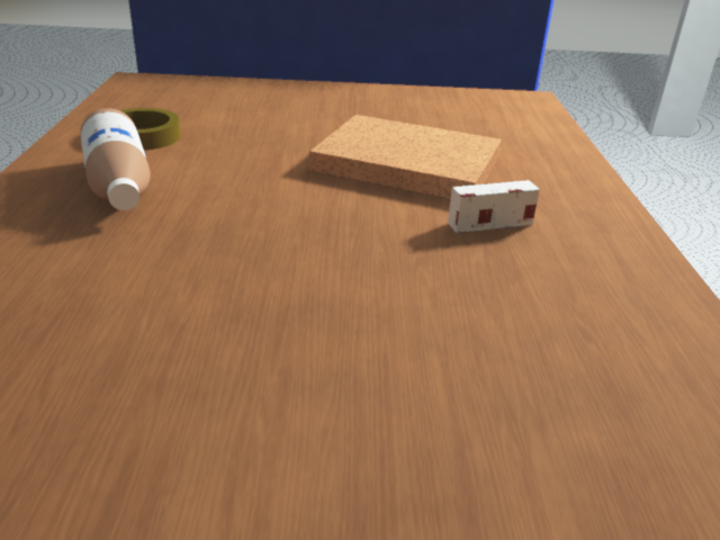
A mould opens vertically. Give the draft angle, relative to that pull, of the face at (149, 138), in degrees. 1
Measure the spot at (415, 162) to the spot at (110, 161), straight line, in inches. 13.6
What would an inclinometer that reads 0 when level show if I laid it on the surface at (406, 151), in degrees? 0
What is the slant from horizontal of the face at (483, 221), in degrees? 90
